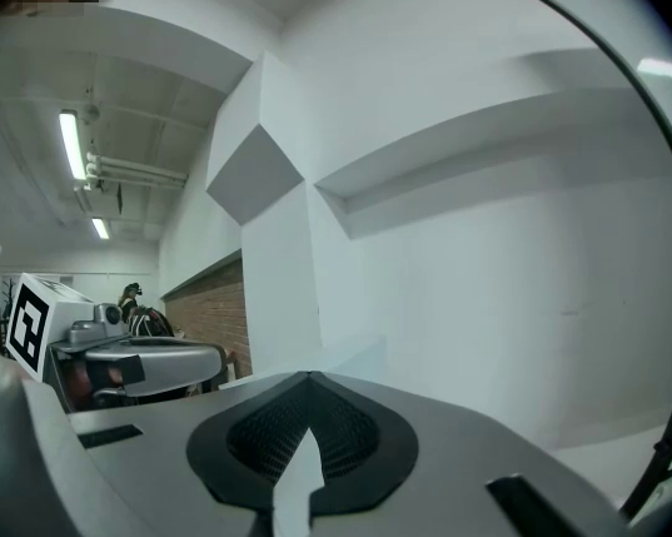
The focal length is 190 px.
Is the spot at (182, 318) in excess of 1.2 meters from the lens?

yep

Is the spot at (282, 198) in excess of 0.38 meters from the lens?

yep

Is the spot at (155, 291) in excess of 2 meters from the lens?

yep

